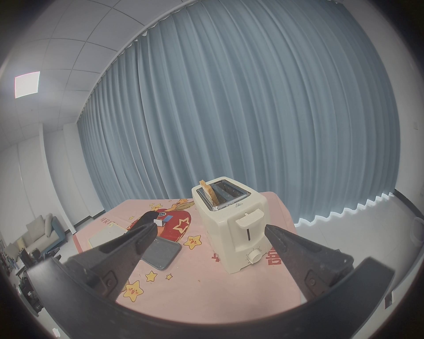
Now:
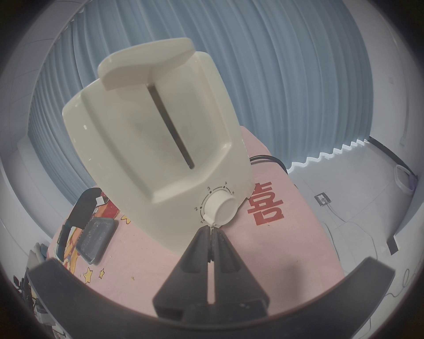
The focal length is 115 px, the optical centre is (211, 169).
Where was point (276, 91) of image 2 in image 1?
[308, 151]
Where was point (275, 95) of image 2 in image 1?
[307, 154]
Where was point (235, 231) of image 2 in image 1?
[259, 266]
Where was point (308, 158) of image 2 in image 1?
[331, 213]
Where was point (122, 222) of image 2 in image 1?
[185, 247]
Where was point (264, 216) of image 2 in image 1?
[272, 261]
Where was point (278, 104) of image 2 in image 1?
[309, 163]
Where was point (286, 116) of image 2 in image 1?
[315, 173]
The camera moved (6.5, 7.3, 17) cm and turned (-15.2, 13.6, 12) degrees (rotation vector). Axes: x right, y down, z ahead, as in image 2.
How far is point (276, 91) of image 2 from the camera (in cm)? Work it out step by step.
In image 1: (308, 151)
Lens distortion: too large to triangulate
Depth by eye: about 71.9 cm
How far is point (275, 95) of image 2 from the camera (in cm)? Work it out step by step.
In image 1: (307, 154)
Lens distortion: too large to triangulate
Depth by eye: about 73.5 cm
